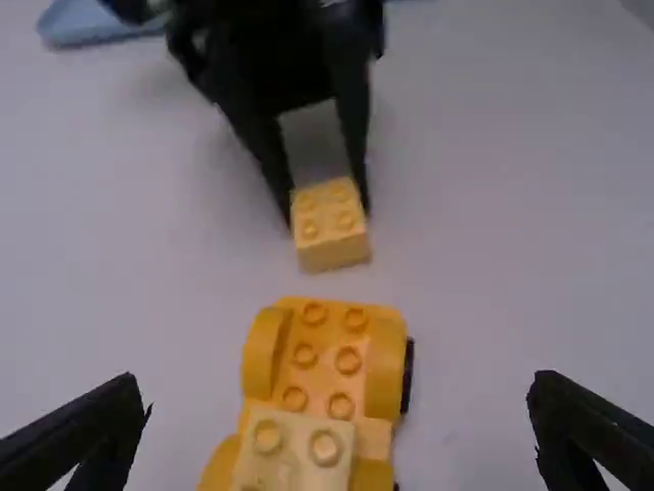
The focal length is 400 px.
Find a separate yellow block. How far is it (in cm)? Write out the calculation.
Position in the image: (328, 217)
Edge pixels: (319, 184), (339, 267)
Apparent size = √((339 - 319)² + (267 - 184)²) = 85 px
Physical size ≈ 4.1 cm
Depth = focal length × physical size / apparent size = 400 × 4.1 / 85 = 19.3 cm
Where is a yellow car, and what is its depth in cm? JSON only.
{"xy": [328, 365], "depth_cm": 14.2}
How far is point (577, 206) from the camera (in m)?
0.200
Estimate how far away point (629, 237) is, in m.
0.185
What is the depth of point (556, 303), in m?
0.170
